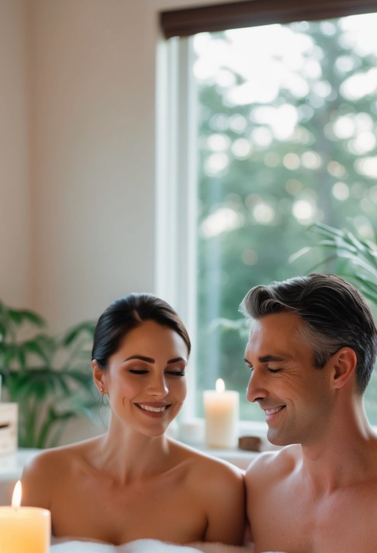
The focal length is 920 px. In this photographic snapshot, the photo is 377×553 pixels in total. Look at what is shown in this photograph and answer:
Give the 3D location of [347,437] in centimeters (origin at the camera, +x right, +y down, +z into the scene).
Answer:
(33, 34, 195)

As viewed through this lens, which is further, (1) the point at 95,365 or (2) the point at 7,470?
(2) the point at 7,470

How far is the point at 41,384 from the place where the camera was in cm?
327

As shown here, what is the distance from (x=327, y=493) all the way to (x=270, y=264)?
1.64 metres

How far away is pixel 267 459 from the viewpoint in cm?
228

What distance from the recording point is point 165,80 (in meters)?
3.63

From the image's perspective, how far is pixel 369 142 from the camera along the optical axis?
3420 millimetres

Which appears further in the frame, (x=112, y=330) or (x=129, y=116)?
(x=129, y=116)

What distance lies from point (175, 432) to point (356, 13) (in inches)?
64.0

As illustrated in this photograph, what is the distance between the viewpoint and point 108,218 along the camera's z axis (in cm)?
365

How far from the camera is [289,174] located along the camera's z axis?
3.54 meters

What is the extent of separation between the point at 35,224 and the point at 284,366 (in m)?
2.10

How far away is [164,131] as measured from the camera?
3.63m

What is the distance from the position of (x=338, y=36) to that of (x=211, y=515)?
197 cm

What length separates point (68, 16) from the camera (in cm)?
373

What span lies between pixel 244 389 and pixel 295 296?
5.58ft

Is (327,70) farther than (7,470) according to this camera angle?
Yes

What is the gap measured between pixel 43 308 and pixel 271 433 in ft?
6.62

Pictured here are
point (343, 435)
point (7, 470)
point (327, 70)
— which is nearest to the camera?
point (343, 435)

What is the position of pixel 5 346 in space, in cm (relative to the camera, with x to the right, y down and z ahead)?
(-65, 25, 327)

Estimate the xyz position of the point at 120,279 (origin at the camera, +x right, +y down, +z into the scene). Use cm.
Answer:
(-27, 1, 361)

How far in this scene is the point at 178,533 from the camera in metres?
2.27

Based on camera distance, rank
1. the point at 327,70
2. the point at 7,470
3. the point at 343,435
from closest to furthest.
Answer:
1. the point at 343,435
2. the point at 7,470
3. the point at 327,70
